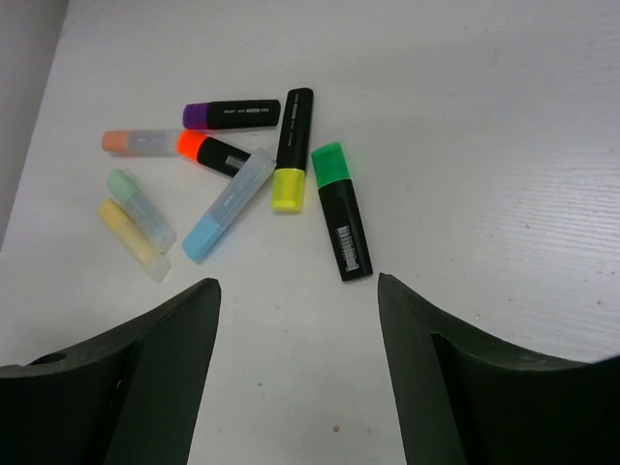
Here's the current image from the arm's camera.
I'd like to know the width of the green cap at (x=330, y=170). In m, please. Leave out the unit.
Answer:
0.024
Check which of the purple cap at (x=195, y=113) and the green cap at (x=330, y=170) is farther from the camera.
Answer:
purple cap
